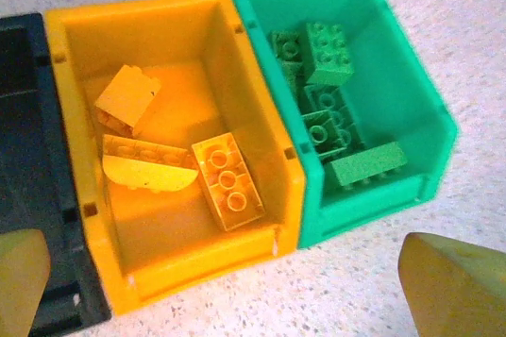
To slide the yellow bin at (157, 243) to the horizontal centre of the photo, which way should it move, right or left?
Right.
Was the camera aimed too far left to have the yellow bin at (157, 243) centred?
No.
